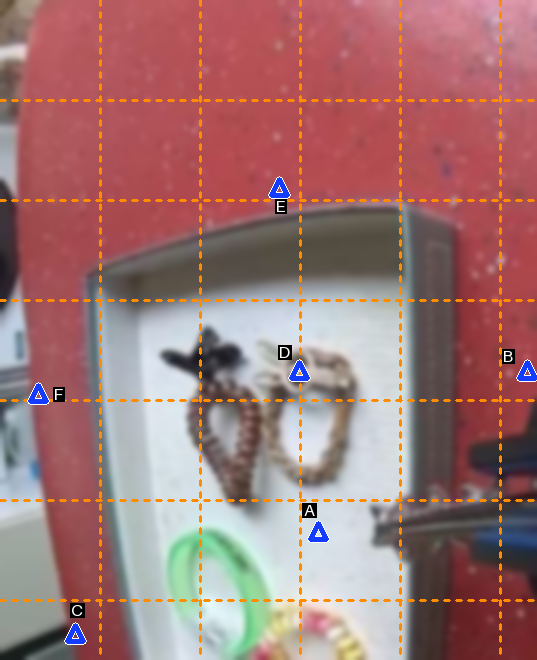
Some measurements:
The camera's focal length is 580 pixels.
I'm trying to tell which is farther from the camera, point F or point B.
point F
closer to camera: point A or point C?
point A
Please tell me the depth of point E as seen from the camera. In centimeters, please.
26.7 cm
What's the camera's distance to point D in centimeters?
24.3 cm
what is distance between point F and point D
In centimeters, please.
31.8 cm
